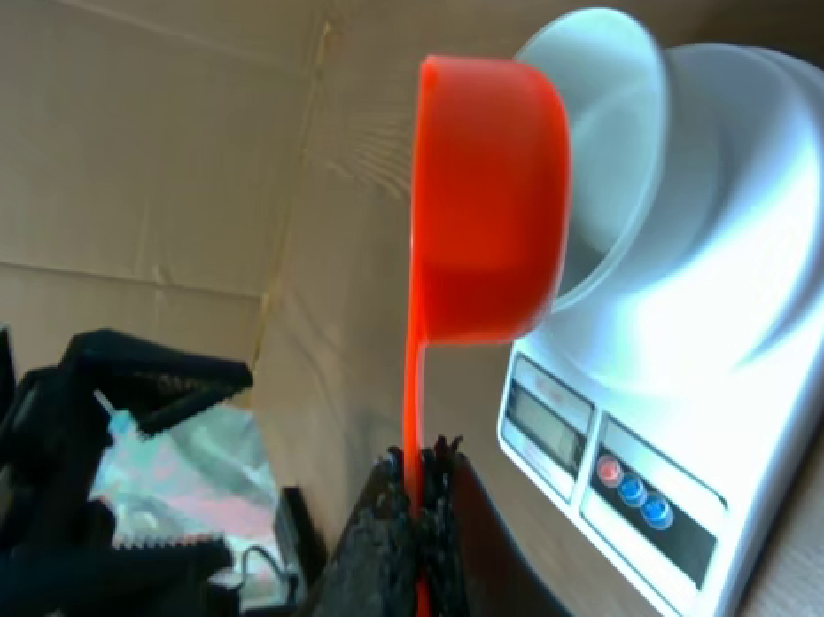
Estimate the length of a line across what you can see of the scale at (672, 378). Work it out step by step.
Actual span ≈ 21.4 cm
Opposite edges: (594, 545), (807, 64)
Apparent span = √((807 - 594)² + (545 - 64)²) = 526 px
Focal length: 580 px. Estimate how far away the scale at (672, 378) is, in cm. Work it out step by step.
Depth = focal length × actual span / apparent span = 580 × 21.4 / 526 = 23.6 cm
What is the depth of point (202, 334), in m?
1.006
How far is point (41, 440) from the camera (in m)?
0.243
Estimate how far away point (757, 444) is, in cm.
19.8
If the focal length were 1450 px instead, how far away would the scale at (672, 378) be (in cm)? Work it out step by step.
Depth = focal length × actual span / apparent span = 1450 × 21.4 / 526 = 59.0 cm
